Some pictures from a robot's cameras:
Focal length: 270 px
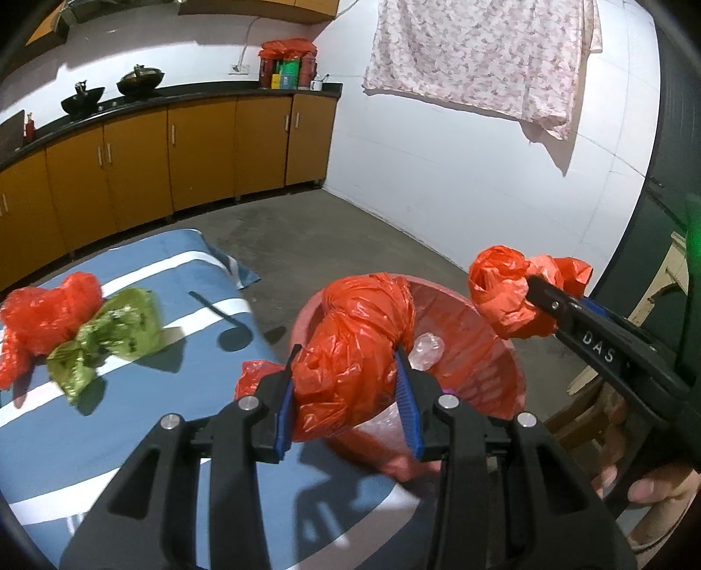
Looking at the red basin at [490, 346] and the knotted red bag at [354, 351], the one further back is the red basin.
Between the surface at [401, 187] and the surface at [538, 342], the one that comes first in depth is the surface at [538, 342].
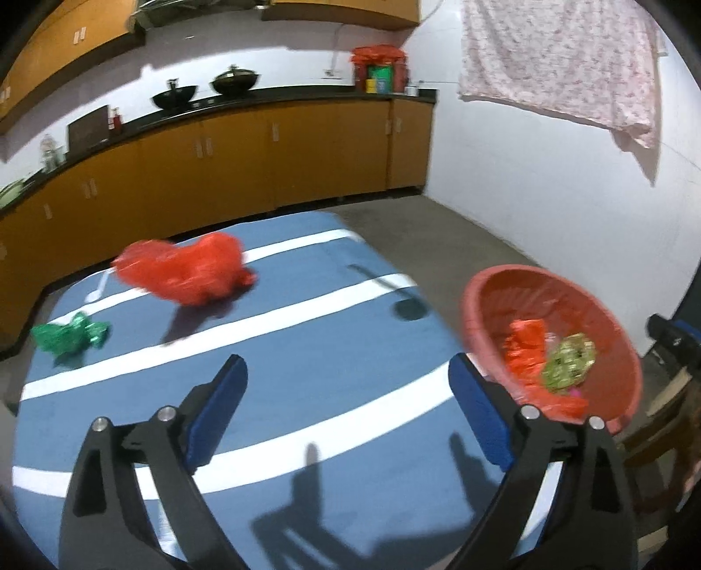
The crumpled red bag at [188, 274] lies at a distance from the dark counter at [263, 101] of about 1373 millimetres.
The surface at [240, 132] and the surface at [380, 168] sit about 941 millimetres from each other.
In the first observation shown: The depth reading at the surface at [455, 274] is 1347 millimetres.
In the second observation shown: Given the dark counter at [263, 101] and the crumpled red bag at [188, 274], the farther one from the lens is the dark counter.
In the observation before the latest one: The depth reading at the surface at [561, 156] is 782 millimetres.
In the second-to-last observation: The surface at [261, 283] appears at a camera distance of 1068 millimetres.
